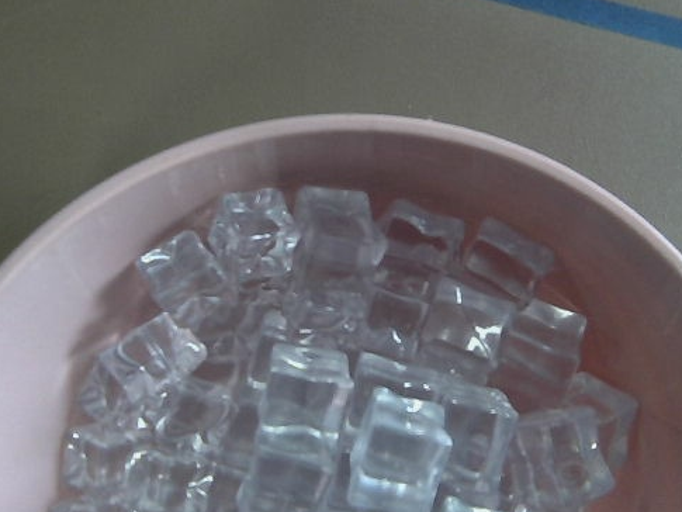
- The spot at pixel column 655, row 484 and the spot at pixel column 632, row 14: which is further from the camera?
- Between the spot at pixel column 632, row 14 and the spot at pixel column 655, row 484, the one that lies farther from the camera is the spot at pixel column 632, row 14.
- Distance from camera: which is greater, the spot at pixel column 447, row 13 or the spot at pixel column 71, row 412?
- Between the spot at pixel column 71, row 412 and the spot at pixel column 447, row 13, the one that lies farther from the camera is the spot at pixel column 447, row 13.
- What's the distance to the spot at pixel column 75, row 17 from the camera position? No need to be exact.
- The distance from the camera to the spot at pixel column 75, row 17 is 234mm.
